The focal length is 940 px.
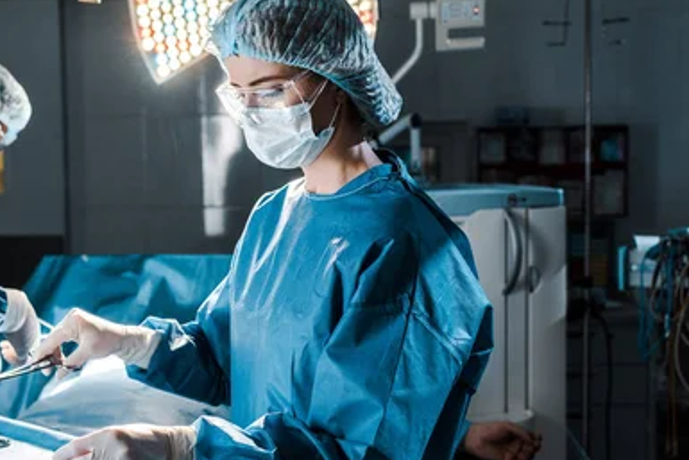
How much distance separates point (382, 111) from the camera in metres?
1.55

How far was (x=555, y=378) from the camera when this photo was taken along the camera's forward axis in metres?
2.49

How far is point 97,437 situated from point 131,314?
1314mm

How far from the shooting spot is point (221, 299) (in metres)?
1.69

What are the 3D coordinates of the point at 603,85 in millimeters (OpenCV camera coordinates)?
(1102, -619, 4099)

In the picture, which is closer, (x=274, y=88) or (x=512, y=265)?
(x=274, y=88)

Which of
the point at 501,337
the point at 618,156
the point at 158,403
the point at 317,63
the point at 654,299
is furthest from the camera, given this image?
the point at 618,156

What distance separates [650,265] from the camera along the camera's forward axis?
3192 mm

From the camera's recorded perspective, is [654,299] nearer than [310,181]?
No

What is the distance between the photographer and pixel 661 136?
4112mm

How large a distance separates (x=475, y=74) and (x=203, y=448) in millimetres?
3170

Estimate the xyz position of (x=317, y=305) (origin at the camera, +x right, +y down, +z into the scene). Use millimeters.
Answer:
(-38, 106, 1328)

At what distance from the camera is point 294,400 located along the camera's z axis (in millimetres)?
1327

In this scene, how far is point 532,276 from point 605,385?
63.8 inches

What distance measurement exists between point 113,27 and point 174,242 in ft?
3.20

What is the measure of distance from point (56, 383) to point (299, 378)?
1.13 meters

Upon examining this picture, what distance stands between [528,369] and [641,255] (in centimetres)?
104

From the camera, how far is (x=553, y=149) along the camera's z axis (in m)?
4.12

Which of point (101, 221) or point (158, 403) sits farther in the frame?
point (101, 221)

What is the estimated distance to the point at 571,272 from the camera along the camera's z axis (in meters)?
4.07

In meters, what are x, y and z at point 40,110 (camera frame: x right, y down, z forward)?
(-1.32, -0.52, 3.98)

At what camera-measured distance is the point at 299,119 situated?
145cm

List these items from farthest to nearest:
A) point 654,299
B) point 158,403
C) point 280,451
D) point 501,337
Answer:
point 654,299
point 501,337
point 158,403
point 280,451
